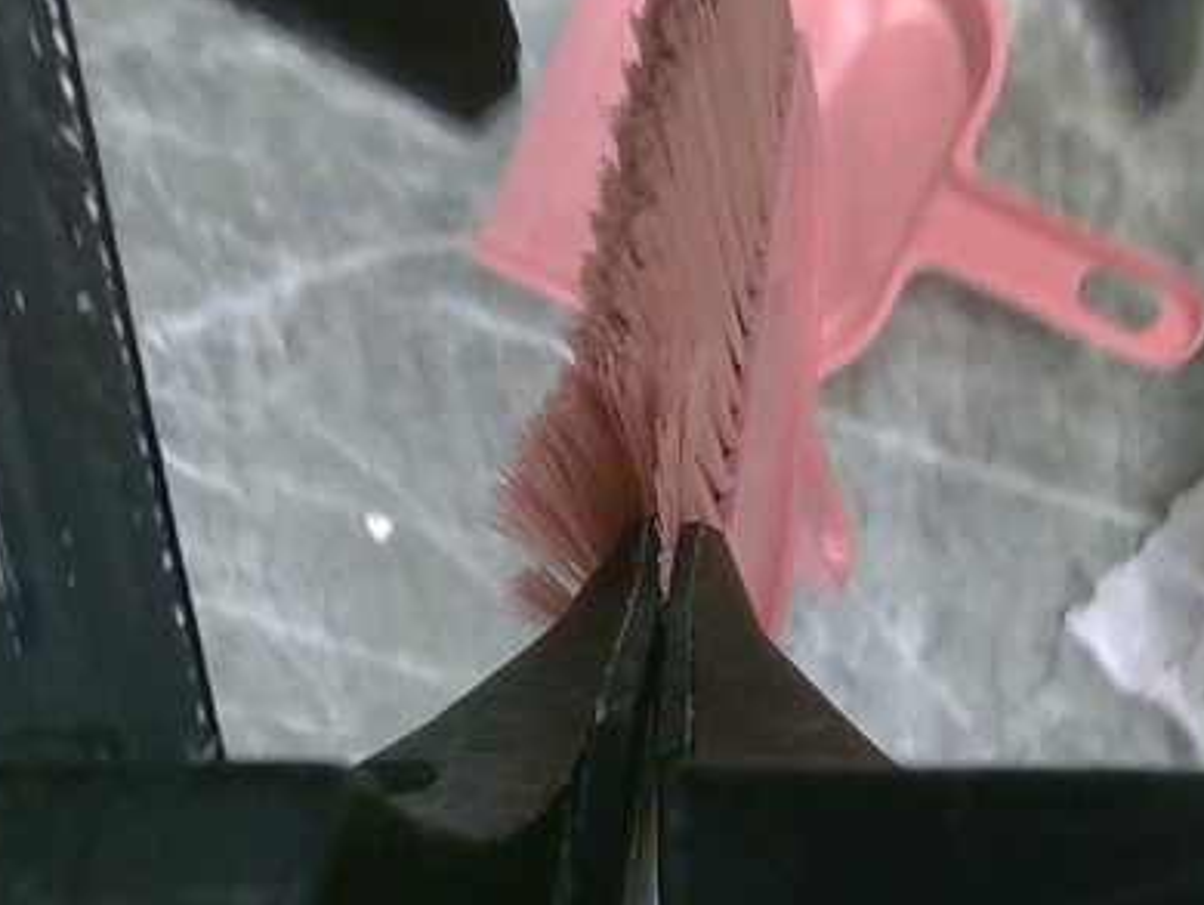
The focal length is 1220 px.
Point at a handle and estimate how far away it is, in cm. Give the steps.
Position in the image: (986, 236)
Opposite edges: (1045, 319), (1085, 229)
Span in pixels = √((1085 - 1045)² + (319 - 229)²) = 98 px
Real span ≈ 2.7 cm
Depth = focal length × real span / span in pixels = 1220 × 2.7 / 98 = 33.6 cm
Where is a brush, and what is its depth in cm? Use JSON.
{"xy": [637, 430], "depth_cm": 14.1}
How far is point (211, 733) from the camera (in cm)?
43.3
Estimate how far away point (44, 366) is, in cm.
40.4
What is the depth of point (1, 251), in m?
0.396
